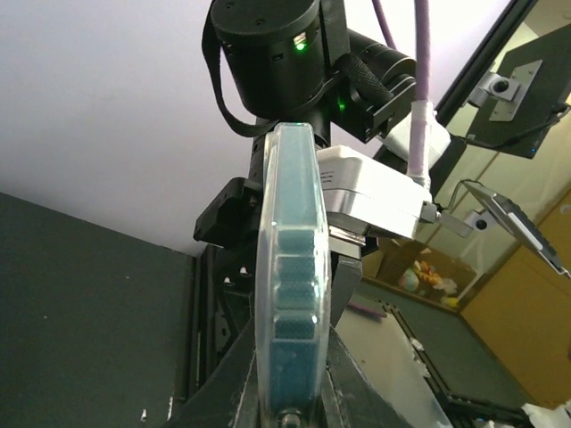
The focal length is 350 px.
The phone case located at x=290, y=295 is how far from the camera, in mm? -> About 57 mm from the camera.
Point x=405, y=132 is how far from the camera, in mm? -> About 338 mm from the camera.
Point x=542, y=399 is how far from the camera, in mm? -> About 2802 mm from the camera.
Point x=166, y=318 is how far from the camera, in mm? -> About 530 mm from the camera.
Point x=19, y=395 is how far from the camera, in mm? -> About 344 mm from the camera.
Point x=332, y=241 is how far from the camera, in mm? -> About 199 mm from the camera.
